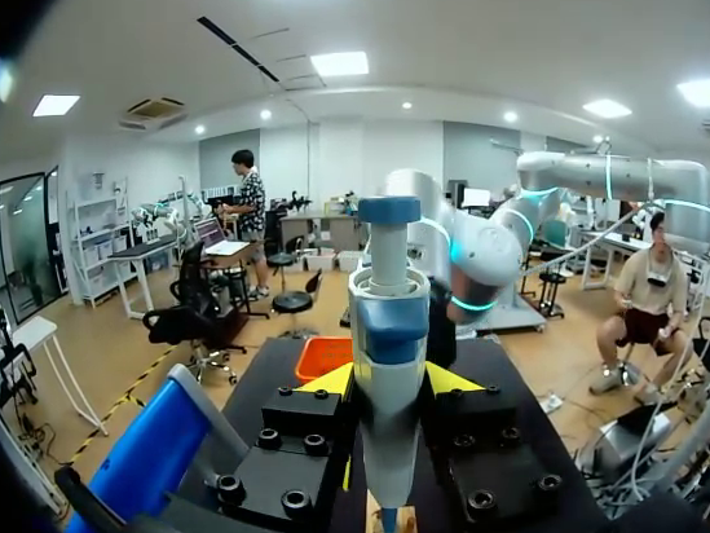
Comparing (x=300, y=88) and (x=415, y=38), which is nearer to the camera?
(x=415, y=38)

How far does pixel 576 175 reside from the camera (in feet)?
1.281

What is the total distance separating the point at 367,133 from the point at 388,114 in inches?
22.49

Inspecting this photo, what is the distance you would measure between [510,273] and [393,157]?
198.52 inches

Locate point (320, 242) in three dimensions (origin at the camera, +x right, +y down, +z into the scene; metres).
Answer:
(-0.522, -0.353, 4.067)

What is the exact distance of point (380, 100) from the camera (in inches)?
141.11

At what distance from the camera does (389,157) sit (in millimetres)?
4874

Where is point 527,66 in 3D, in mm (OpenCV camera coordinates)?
(1809, -2223, 1963)

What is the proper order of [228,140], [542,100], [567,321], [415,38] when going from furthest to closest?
[228,140]
[542,100]
[567,321]
[415,38]

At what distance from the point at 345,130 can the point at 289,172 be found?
144.9 centimetres

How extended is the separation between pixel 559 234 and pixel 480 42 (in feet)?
6.628

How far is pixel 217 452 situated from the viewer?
0.383m

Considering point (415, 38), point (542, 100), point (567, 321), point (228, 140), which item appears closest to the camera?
point (415, 38)

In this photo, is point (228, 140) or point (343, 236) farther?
point (228, 140)

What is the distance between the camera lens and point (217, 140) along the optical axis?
5155 millimetres

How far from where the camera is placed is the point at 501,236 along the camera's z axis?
0.309 m

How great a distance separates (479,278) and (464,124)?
216.04 inches

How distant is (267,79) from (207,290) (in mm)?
2687

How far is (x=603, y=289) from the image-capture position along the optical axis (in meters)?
2.661

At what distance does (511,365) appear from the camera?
596 mm

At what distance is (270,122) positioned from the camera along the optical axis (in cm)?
459.6

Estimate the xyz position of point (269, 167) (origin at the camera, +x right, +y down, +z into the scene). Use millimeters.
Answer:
(-1810, -2028, 5261)

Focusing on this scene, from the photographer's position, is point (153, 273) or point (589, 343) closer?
point (589, 343)
